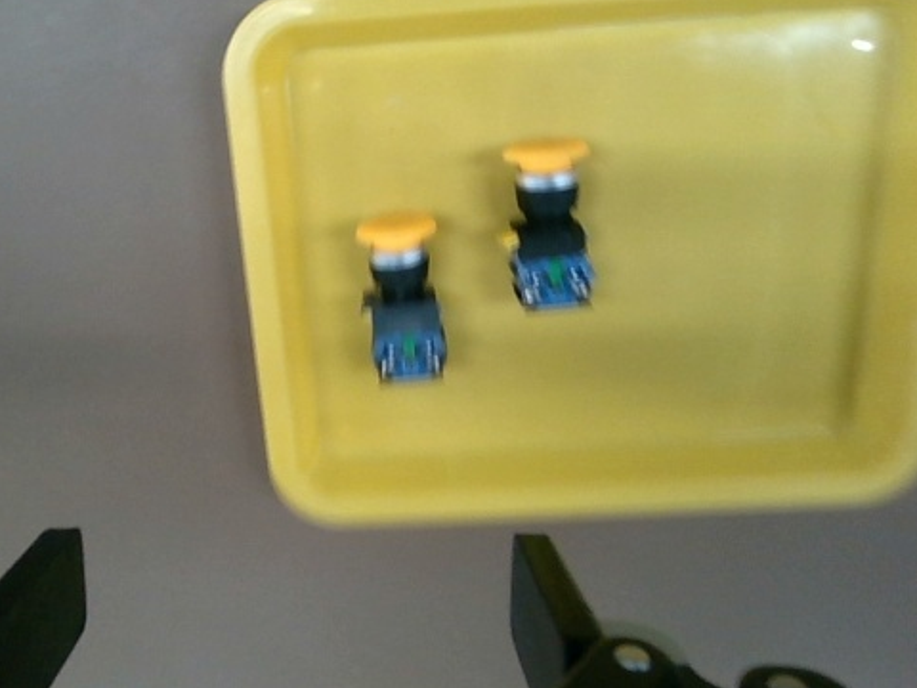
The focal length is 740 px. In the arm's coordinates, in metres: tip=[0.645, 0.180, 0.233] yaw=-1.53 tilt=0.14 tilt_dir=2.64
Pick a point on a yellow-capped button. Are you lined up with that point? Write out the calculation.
Yellow-capped button: pixel (398, 232)
Going straight down, the gripper lands at: (360, 295)
Error right in the image ~ 0.020 m
Error up in the image ~ 0.037 m
Image right, in the arm's axes = (cos(yaw), sin(yaw)) = (cos(-1.53), sin(-1.53)) = (0.041, -0.999)
Image up, in the arm's axes = (-sin(yaw), cos(yaw)) = (0.999, 0.041)
Move = error right * image right + error up * image up = 0.020 * (0.041, -0.999) + 0.037 * (0.999, 0.041) = (0.038, -0.018) m
Goal = tip + move = (0.645, 0.180) + (0.038, -0.018) = (0.683, 0.162) m
Distance to move = sqrt(0.038**2 + (-0.018)**2) = 0.042 m
Lined up (within 0.02 m)? 0.042 >= 0.02, so no
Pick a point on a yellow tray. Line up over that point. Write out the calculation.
Yellow tray: pixel (759, 98)
Going straight down, the gripper lands at: (360, 295)
Error right in the image ~ 0.191 m
Error up in the image ~ 0.097 m
Image right, in the arm's axes = (cos(yaw), sin(yaw)) = (cos(-1.53), sin(-1.53)) = (0.041, -0.999)
Image up, in the arm's axes = (-sin(yaw), cos(yaw)) = (0.999, 0.041)
Move = error right * image right + error up * image up = 0.191 * (0.041, -0.999) + 0.097 * (0.999, 0.041) = (0.105, -0.187) m
Goal = tip + move = (0.645, 0.180) + (0.105, -0.187) = (0.750, -0.007) m
Distance to move = sqrt(0.105**2 + (-0.187)**2) = 0.214 m
Already lined up (within 0.02 m)? 0.214 >= 0.02, so no
